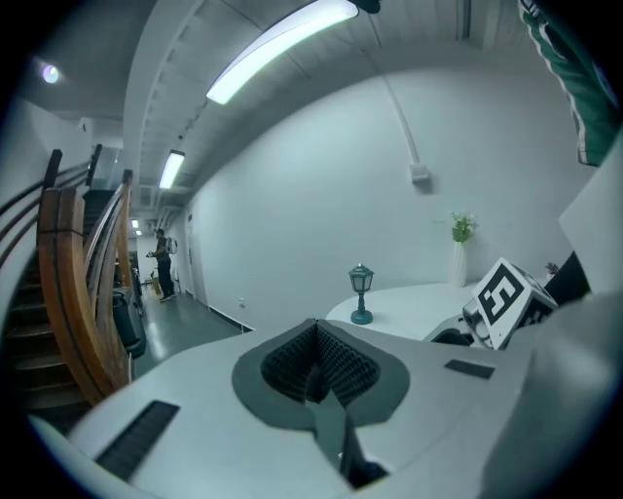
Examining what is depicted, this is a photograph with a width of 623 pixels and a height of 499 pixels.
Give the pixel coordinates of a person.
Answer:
(161,262)

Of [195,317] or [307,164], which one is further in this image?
[195,317]

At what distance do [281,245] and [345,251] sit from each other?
1.727 feet

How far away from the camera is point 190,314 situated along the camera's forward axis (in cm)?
197.8

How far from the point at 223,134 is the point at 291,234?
1809mm

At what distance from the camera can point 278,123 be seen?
1118 mm

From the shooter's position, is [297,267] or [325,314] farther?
[297,267]

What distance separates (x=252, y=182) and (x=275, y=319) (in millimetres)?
1339

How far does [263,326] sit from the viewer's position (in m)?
1.408

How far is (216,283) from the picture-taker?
192.0cm

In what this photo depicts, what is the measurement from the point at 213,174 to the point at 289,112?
1.505 meters

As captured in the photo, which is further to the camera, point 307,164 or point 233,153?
point 233,153

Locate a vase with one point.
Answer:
(458, 265)

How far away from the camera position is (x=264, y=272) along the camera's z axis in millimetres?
1305

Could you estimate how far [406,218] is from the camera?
70.6cm

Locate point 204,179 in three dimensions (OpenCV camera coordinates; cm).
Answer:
(-183.5, -112.7, 201.6)

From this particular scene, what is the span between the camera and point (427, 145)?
1.943ft

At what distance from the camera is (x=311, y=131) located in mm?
952

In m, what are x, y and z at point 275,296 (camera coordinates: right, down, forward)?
(-0.340, 0.445, 1.250)
